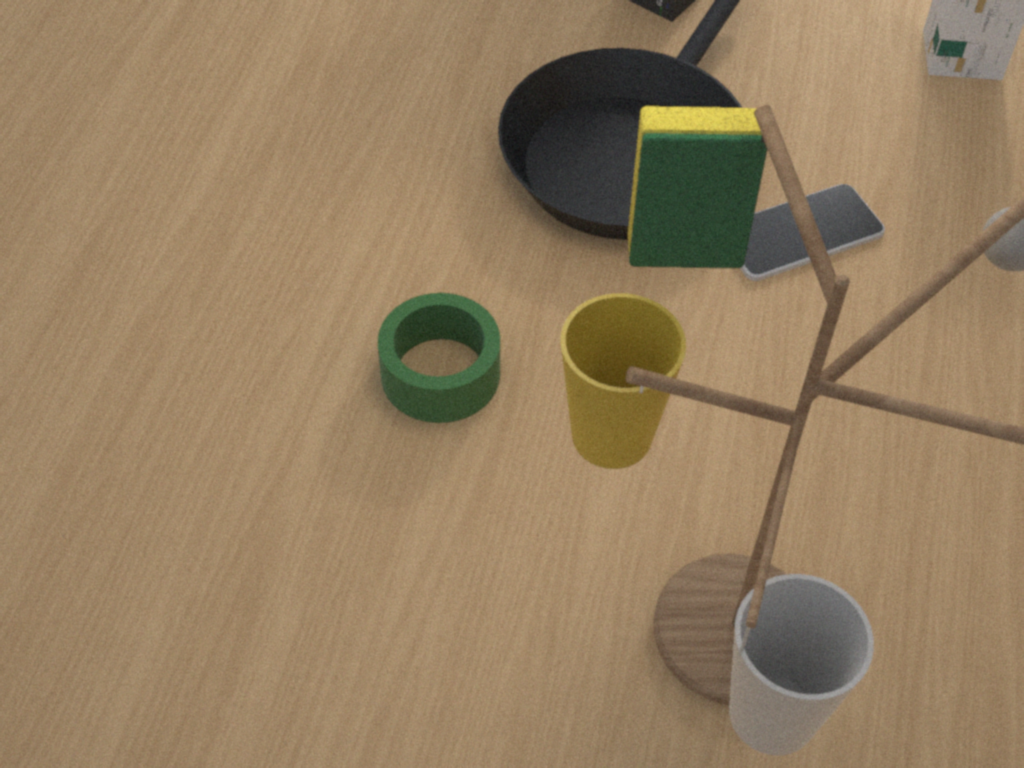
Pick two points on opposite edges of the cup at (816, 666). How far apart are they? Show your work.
Real size ≈ 7.3 cm
Opposite edges: (733, 661), (866, 670)
Size in the image = √((866 − 733)² + (670 − 661)²) = 133 px
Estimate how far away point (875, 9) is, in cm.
151.2
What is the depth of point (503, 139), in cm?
132.8
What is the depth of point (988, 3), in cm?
137.3
